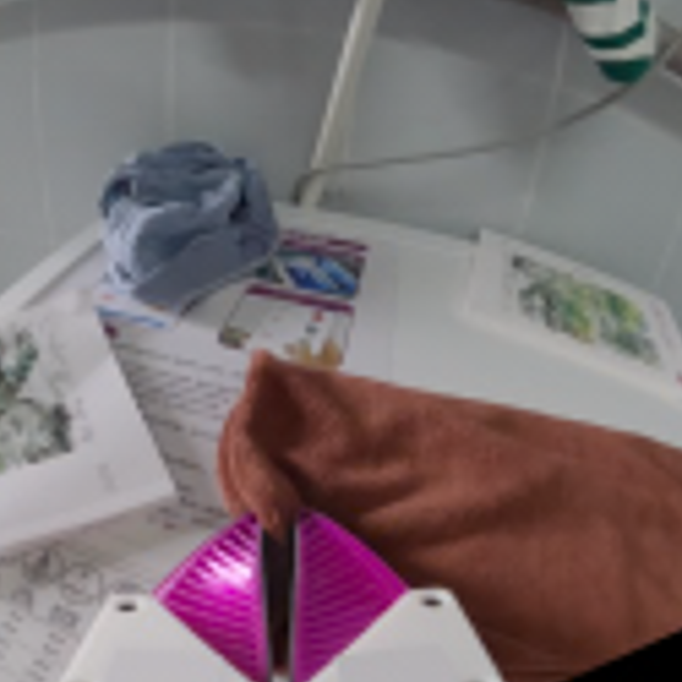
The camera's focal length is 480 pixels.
By my estimate, the stand at pixel (357, 62) is 33.9 centimetres from the camera.
By my estimate, the crumpled blue-grey cloth at pixel (182, 220) is 32.9 centimetres from the camera.
By my estimate, the point at (521, 160) is 44.4 centimetres from the camera.
By my estimate, the point at (439, 662) is 7.5 centimetres from the camera.
By my estimate, the brown towel at pixel (504, 499) is 19.6 centimetres from the camera.
